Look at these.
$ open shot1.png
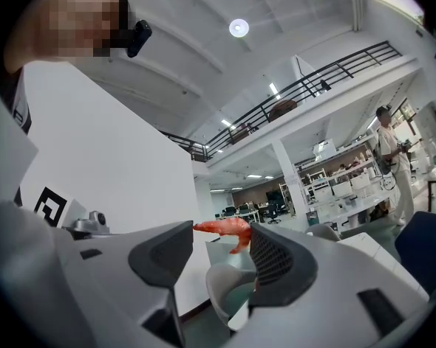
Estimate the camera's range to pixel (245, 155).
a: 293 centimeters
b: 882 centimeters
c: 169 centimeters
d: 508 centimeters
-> a
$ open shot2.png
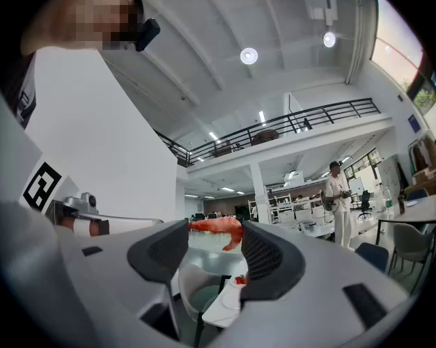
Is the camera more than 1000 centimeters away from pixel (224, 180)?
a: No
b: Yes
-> a
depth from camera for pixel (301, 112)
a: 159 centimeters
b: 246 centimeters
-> b
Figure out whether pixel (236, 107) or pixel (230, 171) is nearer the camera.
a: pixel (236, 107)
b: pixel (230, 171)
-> b
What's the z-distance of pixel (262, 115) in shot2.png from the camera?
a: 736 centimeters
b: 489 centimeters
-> b
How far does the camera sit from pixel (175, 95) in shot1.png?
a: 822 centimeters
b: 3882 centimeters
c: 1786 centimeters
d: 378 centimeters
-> d
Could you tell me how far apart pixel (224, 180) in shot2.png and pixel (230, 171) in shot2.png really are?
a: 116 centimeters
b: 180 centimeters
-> b
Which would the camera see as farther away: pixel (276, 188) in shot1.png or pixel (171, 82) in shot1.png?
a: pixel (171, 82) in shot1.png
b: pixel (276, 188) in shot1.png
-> b
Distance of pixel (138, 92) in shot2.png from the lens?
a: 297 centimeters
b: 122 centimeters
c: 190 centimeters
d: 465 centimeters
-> a
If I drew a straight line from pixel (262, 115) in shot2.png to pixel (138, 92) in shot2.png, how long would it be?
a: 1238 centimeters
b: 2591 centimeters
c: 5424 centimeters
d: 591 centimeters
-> d
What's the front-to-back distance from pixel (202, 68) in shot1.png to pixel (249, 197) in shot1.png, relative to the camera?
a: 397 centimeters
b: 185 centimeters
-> a
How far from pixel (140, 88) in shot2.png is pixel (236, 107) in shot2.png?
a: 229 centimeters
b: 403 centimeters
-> b
